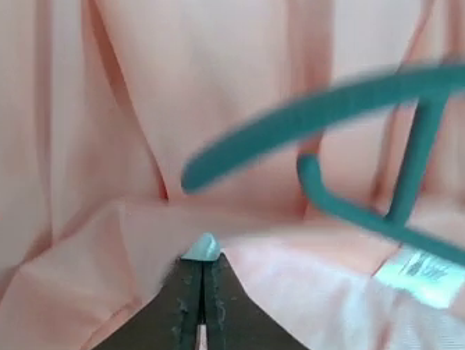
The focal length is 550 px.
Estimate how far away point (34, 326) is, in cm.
23.4
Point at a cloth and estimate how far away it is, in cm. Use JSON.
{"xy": [3, 50], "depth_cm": 23.0}
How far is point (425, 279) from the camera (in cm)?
26.1
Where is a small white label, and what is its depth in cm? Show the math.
Pixel: (430, 278)
Opposite edges: (414, 296), (430, 254)
Size in the image = sqrt((430 - 414)^2 + (296 - 254)^2) = 45 px
Real size: about 2.2 cm
Distance = focal length * real size / size in the image = 550 * 2.2 / 45 = 26.9 cm
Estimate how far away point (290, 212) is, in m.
0.261
